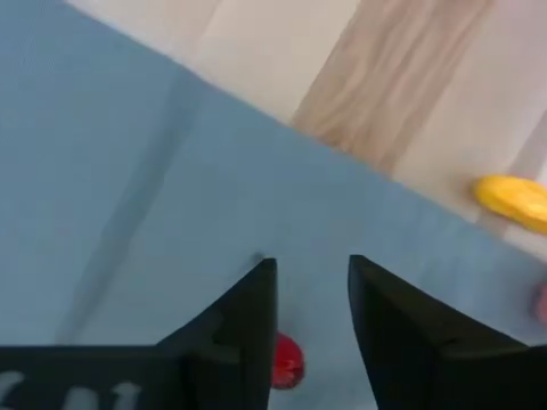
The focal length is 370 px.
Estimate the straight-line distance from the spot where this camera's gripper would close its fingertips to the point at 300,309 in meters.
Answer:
0.054

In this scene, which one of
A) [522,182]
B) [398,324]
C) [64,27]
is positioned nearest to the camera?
[398,324]

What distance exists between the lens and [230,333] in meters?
0.062

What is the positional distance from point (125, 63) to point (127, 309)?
95 mm

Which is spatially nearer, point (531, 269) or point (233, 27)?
point (233, 27)

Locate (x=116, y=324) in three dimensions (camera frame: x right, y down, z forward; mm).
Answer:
(-63, 48, 148)

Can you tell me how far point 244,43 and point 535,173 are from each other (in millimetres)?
140

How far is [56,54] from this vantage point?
131 mm

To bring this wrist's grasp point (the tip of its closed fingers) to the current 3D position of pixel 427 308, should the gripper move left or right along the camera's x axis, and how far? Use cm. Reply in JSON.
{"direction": "right", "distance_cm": 1.9}

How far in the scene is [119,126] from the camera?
137 millimetres

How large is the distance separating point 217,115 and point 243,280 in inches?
2.97

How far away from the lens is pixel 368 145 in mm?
153

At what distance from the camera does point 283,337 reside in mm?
154

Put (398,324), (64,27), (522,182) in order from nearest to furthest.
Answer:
(398,324) → (64,27) → (522,182)

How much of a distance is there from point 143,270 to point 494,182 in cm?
14.8

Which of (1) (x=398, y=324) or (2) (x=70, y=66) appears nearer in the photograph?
(1) (x=398, y=324)

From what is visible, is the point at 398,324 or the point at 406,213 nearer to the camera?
the point at 398,324

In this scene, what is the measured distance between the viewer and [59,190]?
137mm

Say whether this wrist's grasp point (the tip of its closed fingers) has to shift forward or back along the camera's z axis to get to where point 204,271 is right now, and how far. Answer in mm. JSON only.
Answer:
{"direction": "forward", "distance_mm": 41}

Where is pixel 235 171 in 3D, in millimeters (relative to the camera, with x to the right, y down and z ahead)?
(-15, -13, 145)

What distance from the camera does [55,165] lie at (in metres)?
0.136

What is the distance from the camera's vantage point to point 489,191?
0.498 feet

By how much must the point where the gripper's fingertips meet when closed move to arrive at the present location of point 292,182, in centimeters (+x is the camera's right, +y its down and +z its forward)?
(-0.4, -2.9, 4.0)

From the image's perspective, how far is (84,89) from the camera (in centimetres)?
13.4

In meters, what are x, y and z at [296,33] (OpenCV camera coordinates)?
(0.009, -0.066, 0.143)

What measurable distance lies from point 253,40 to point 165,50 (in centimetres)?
3.3

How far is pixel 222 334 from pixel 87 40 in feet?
0.397
